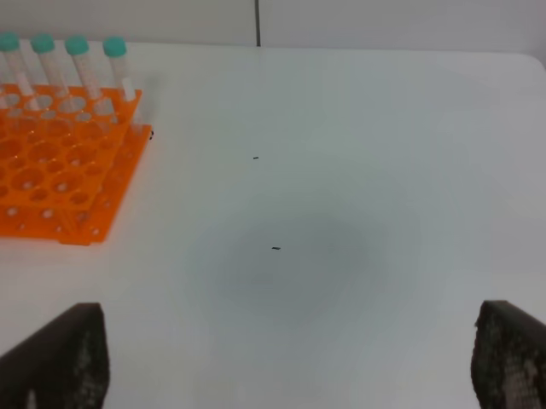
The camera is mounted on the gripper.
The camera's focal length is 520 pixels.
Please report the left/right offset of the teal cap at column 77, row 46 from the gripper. 17.4 centimetres to the left
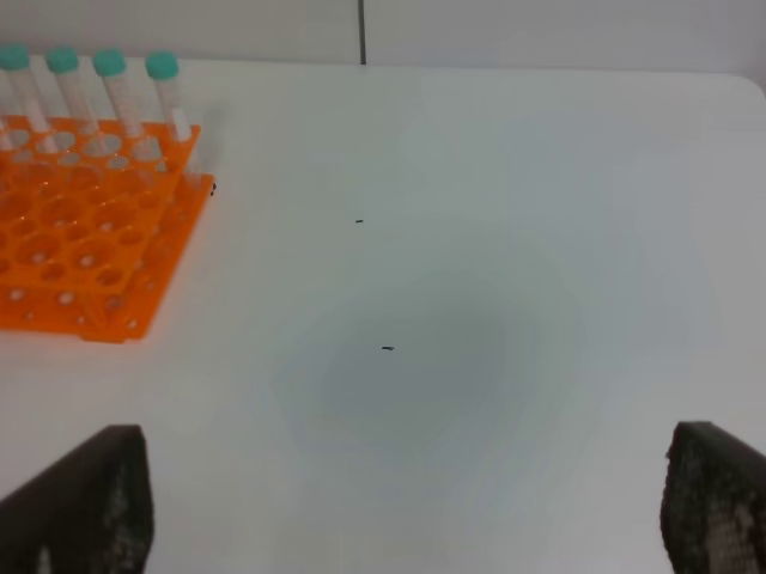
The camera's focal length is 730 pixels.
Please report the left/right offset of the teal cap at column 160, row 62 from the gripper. 13.7 centimetres to the left
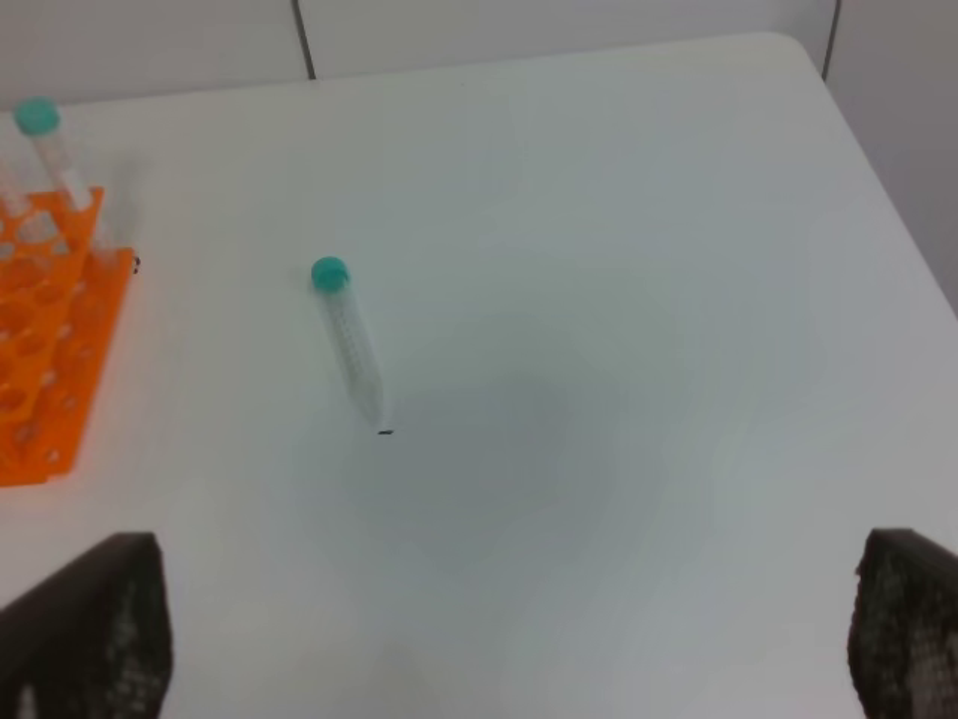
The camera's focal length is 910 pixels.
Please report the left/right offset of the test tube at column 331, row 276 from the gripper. 7.8 centimetres to the left
